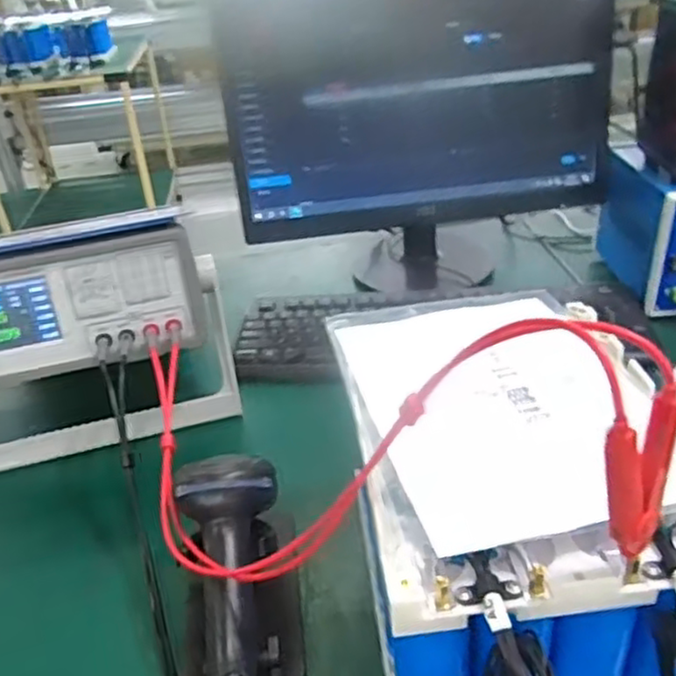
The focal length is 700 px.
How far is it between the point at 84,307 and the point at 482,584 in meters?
0.411

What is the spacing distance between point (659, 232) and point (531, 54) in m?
0.273

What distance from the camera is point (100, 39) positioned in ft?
8.019

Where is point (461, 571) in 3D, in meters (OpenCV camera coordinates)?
(0.057, 0.108, 0.322)

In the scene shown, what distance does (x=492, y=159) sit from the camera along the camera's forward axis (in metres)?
0.817

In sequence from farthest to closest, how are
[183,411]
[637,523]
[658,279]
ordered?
[658,279] > [183,411] > [637,523]

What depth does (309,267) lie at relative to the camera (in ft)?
3.251

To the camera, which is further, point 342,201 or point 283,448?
point 342,201

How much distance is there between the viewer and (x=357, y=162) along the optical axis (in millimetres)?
831

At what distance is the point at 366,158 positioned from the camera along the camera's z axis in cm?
82.7

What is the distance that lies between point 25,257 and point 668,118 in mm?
615

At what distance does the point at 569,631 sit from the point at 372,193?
0.587 meters

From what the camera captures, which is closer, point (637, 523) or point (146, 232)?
point (637, 523)

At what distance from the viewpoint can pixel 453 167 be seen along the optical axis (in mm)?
829

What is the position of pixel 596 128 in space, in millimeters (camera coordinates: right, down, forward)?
(297, -240, 809)

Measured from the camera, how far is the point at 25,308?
576 millimetres

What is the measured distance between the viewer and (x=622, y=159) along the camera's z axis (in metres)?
0.792

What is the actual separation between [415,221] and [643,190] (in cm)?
25.0

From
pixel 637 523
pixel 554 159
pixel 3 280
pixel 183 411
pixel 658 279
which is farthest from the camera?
pixel 554 159

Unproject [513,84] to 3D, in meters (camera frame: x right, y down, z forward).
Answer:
(0.193, -0.279, 0.776)

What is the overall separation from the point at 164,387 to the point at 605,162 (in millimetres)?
578

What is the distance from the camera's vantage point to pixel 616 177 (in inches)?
31.50

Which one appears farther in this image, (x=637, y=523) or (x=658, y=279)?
(x=658, y=279)
